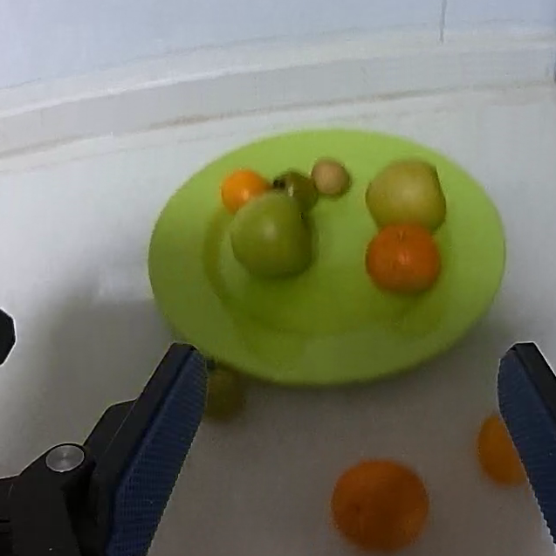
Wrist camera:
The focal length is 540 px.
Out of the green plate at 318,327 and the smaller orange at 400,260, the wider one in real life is the green plate.
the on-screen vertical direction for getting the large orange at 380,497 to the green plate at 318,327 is up
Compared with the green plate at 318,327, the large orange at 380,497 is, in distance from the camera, closer.
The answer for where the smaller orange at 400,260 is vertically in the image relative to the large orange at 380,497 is up.
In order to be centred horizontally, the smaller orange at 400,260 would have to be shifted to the left.
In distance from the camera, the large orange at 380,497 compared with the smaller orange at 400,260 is closer.
